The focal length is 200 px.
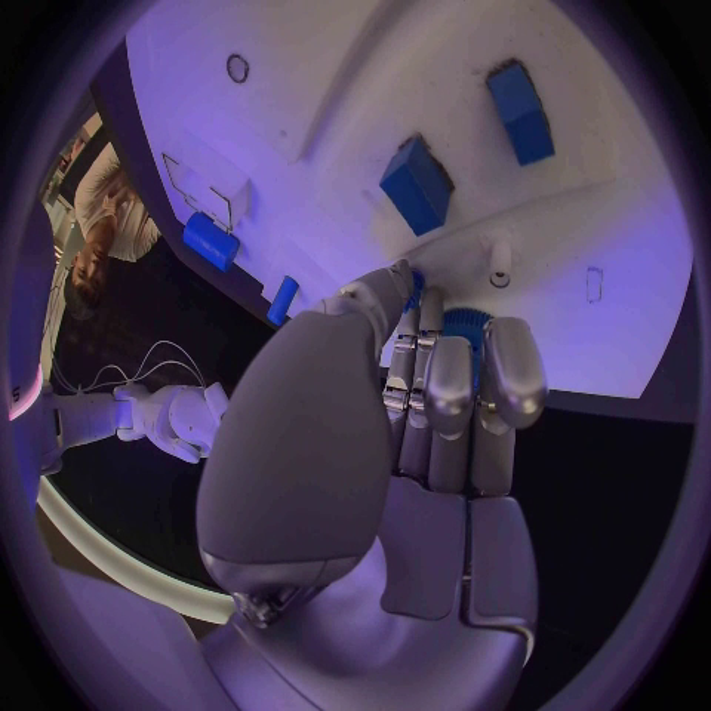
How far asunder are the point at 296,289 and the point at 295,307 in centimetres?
6.0

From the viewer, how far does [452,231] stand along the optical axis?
76 millimetres

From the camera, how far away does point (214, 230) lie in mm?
159

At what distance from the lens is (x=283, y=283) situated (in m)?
0.17

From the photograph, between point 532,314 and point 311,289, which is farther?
point 311,289

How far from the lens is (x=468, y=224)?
0.07m

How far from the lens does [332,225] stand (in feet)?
0.38

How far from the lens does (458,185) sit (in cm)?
5.8

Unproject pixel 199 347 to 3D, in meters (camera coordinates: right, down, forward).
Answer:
(-0.590, -0.024, 0.611)

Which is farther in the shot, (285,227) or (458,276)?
(285,227)

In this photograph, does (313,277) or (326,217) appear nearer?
(326,217)

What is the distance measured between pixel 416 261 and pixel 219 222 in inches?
6.54

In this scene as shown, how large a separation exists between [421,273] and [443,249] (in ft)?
0.08

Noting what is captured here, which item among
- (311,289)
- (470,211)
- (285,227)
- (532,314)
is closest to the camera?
(470,211)

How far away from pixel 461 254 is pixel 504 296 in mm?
35

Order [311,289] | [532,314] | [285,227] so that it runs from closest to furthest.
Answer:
[532,314]
[285,227]
[311,289]

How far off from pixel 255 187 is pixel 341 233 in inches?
2.68

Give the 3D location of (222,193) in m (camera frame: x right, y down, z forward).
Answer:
(-0.088, -0.084, 0.097)

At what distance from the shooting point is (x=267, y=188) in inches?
4.24

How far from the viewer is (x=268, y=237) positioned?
15.6 cm

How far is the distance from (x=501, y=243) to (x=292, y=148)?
0.10 m

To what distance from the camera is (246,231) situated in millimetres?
161

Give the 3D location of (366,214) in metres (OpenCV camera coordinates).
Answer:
(0.004, -0.058, 0.093)
